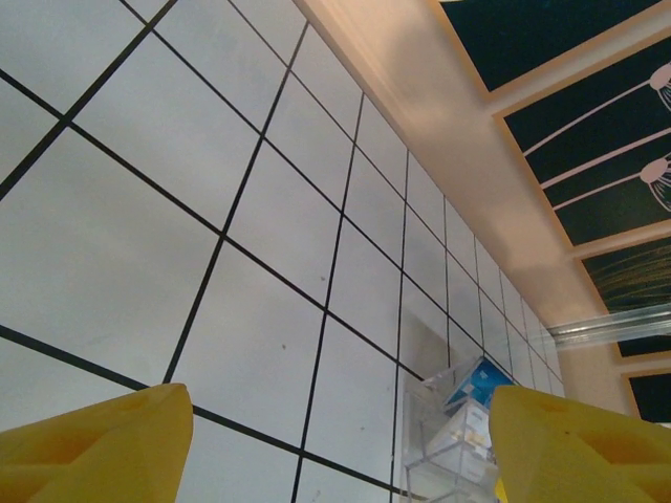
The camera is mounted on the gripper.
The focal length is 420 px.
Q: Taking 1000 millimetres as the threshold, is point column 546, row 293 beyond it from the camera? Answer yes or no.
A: No.
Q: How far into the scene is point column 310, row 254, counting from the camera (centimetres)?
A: 31.8 centimetres.
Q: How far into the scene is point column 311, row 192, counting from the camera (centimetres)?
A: 34.4 centimetres.
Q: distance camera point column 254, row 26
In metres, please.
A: 0.352 metres.
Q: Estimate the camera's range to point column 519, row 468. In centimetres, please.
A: 8.0 centimetres.
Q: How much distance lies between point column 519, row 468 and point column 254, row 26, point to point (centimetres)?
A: 37.5 centimetres.
